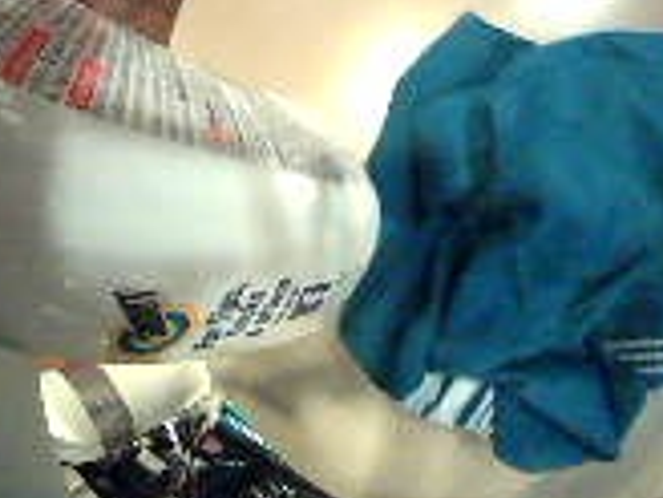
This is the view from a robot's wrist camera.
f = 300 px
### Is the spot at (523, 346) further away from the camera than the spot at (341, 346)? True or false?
False

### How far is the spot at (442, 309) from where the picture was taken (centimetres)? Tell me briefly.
The camera is 15.4 centimetres from the spot at (442, 309).

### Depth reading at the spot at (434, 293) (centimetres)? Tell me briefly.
The depth is 15.6 centimetres.

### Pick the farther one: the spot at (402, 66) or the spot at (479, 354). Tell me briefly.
That's the spot at (402, 66).

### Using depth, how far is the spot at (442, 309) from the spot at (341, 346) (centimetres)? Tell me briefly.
Around 9.9 centimetres, point to point.

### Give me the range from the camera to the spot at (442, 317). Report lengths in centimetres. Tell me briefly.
The spot at (442, 317) sits about 15.5 centimetres away.

